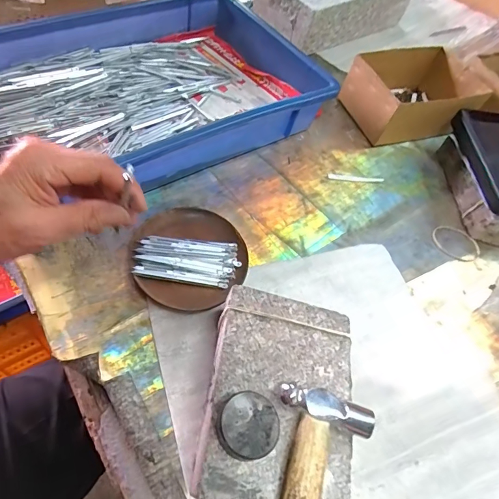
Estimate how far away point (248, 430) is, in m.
0.239
